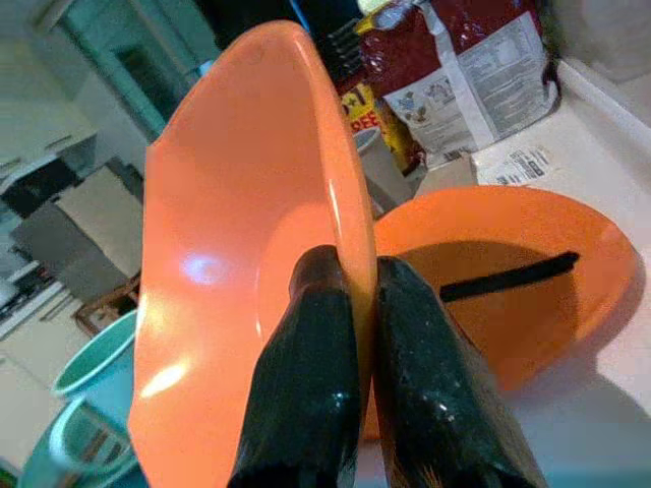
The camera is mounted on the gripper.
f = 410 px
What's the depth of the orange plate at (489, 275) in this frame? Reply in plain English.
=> 24 centimeters, roughly.
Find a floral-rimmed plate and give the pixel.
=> I can't find the floral-rimmed plate in this picture.
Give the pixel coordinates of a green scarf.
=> I don't see the green scarf anywhere in the frame.
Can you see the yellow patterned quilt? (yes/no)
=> No
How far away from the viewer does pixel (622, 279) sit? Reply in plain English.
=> I'd estimate 19 centimeters.
